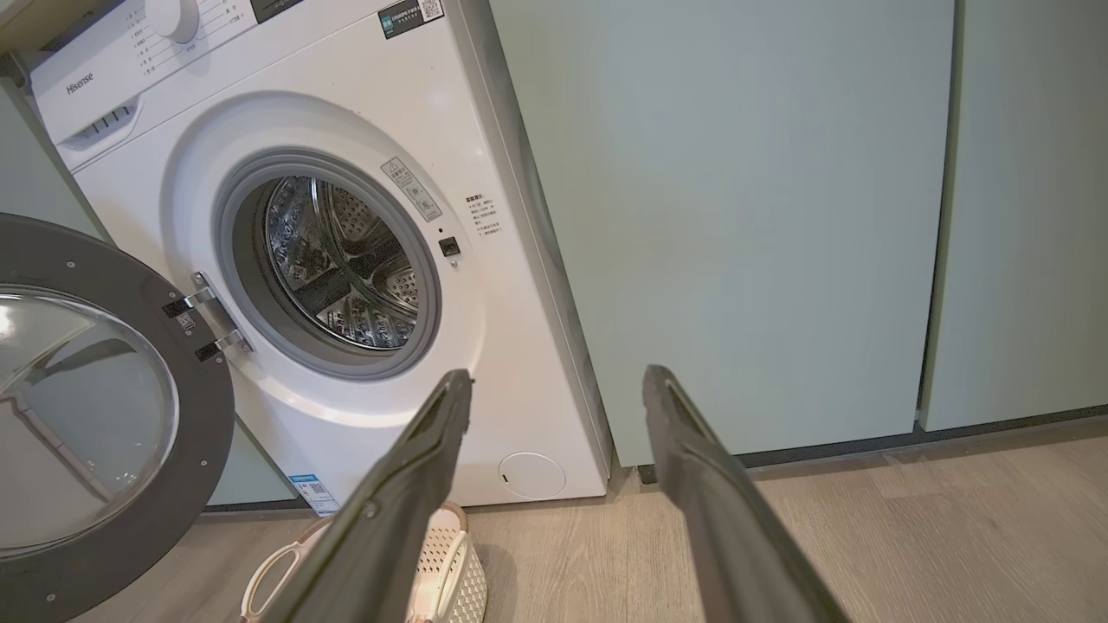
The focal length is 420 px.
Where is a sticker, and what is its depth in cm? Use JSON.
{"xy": [394, 167], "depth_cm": 49.4}
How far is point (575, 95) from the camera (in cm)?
42.7
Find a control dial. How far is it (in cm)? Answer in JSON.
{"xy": [183, 22], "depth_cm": 43.0}
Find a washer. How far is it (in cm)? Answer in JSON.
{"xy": [290, 137], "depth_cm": 49.2}
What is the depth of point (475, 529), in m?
0.74
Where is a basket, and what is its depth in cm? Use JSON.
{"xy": [447, 589], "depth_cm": 48.1}
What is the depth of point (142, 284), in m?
0.54
